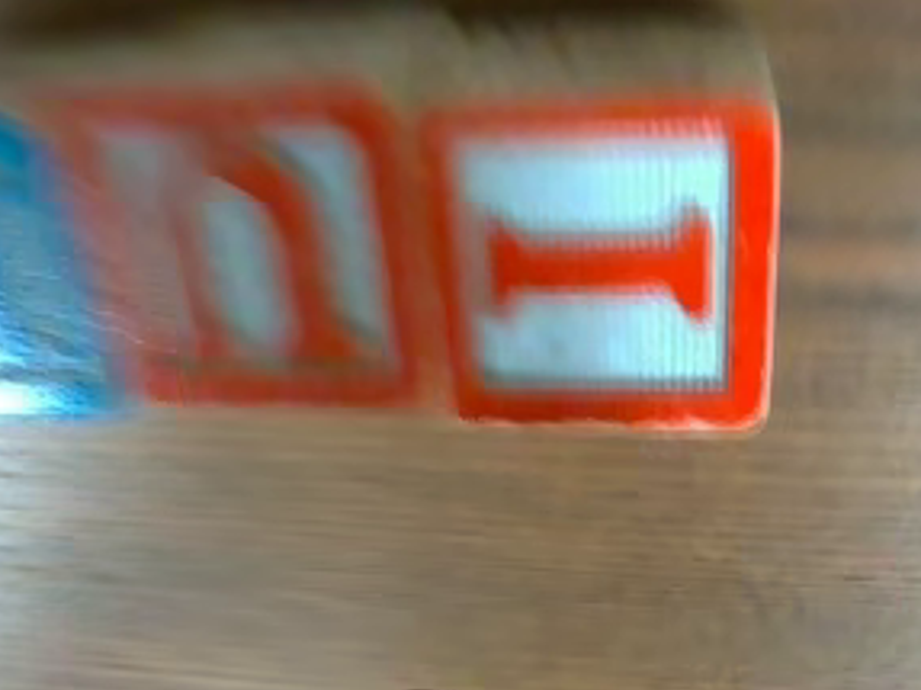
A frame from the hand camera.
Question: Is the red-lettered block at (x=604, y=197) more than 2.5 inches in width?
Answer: No

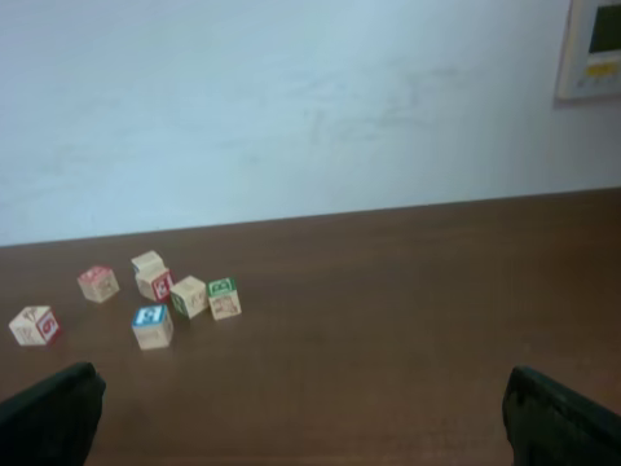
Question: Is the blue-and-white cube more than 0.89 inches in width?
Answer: Yes

